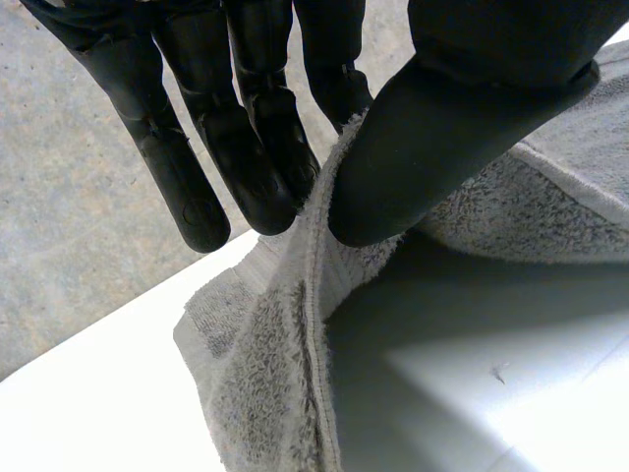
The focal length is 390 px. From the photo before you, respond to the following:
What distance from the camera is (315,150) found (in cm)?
66.4

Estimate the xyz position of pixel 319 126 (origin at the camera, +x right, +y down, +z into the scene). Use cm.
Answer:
(0.8, -19.3, 65.9)

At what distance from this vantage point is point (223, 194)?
613mm

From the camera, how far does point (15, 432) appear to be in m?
0.38

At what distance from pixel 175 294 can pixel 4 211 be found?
0.25 metres

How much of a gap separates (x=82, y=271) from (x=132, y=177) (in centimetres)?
15.4

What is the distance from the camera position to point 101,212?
0.55 meters

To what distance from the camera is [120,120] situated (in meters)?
0.55

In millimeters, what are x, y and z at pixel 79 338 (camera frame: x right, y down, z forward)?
(-329, 139, 533)

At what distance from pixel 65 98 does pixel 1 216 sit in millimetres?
180

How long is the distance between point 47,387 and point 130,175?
293 millimetres

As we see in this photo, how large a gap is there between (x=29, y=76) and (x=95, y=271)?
0.27 meters

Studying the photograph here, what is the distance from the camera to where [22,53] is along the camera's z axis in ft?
1.63

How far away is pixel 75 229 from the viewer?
0.54 meters

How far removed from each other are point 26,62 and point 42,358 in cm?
39.7

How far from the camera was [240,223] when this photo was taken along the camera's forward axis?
2.059ft

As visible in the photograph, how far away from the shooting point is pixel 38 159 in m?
0.52

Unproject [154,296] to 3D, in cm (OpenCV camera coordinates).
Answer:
(-22.9, 8.2, 54.9)
